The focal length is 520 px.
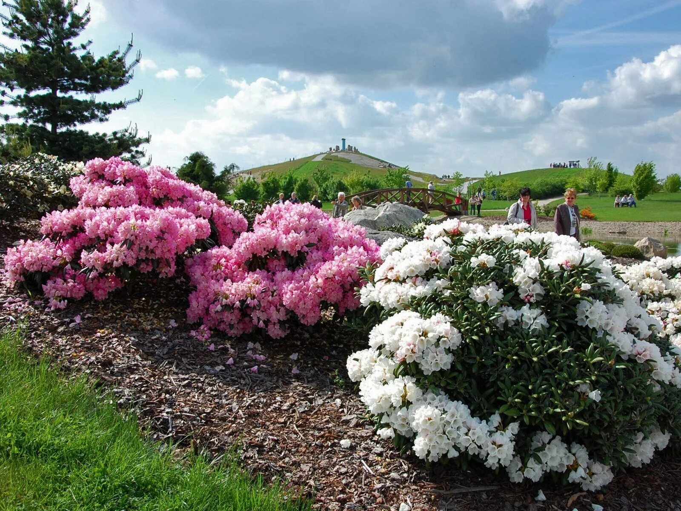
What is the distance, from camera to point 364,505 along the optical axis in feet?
9.78

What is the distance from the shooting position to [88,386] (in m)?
3.77

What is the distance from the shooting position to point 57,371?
3.98 meters

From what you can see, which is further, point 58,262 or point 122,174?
point 122,174

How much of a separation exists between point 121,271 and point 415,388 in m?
3.08

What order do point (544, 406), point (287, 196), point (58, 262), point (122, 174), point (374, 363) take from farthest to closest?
point (287, 196) > point (122, 174) > point (58, 262) > point (374, 363) > point (544, 406)

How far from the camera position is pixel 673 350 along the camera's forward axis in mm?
3816

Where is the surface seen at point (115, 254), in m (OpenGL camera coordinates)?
(-2.09, 0.01, -4.80)

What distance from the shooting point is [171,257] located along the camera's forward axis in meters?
5.04

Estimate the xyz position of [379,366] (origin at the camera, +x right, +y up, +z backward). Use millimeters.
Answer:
(261, -751, -3504)

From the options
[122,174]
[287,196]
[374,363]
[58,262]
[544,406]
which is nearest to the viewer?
[544,406]

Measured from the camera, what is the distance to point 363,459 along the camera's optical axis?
11.0ft

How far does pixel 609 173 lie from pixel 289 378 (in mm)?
80569

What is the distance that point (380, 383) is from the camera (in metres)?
3.48

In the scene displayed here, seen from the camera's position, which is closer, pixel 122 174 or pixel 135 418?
pixel 135 418

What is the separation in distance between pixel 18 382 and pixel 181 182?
3.38 meters

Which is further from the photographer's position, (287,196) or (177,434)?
(287,196)

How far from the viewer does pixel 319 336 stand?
16.8ft

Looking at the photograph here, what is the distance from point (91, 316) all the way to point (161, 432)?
6.31ft

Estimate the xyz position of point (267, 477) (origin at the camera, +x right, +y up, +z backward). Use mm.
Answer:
(-450, -1357, -3168)

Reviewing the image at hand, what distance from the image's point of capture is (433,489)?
3.14 meters

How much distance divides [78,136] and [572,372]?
1027 inches

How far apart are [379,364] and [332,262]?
1383 millimetres
